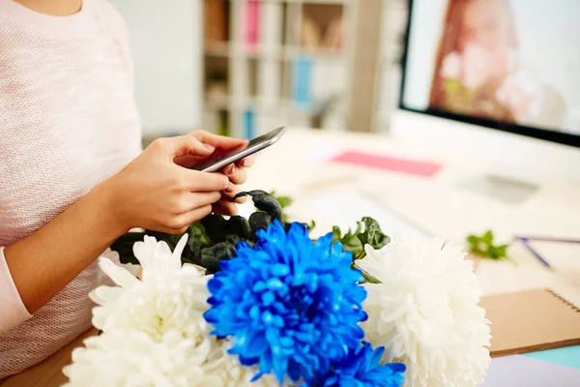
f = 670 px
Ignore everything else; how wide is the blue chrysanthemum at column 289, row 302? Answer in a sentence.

Side to side, the width of the blue chrysanthemum at column 289, row 302 is about 0.127m.

